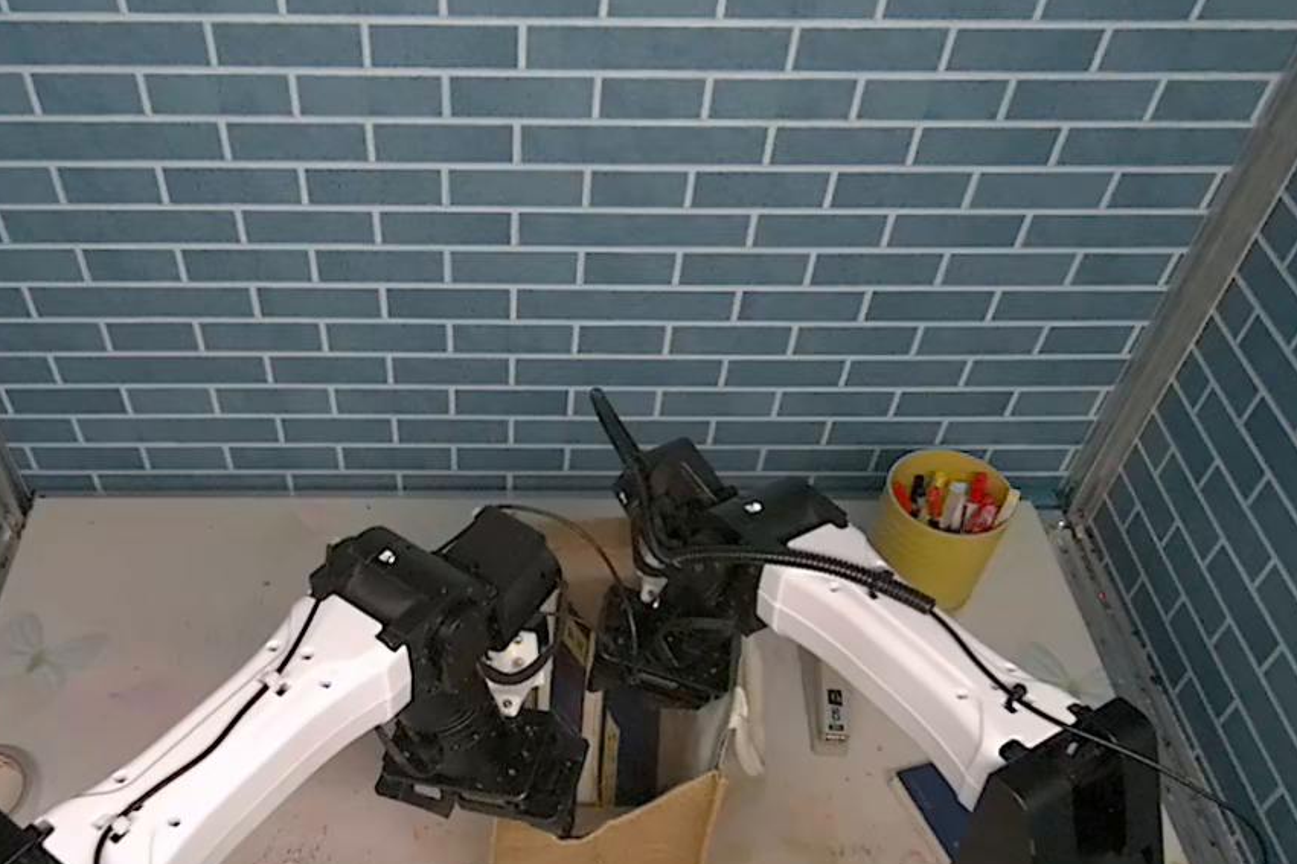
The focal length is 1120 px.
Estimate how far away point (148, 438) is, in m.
1.22
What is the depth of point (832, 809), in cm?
100.2
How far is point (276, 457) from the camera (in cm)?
122.7
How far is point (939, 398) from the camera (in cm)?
117.0
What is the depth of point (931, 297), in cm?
107.4
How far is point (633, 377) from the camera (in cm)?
114.2
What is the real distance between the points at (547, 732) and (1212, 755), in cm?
74.6
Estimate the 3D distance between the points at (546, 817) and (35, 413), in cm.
79.1
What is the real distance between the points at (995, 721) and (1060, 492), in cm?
84.3
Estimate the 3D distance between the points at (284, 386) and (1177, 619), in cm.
92.9
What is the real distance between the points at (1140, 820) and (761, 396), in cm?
69.8
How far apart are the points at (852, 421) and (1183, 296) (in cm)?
31.6
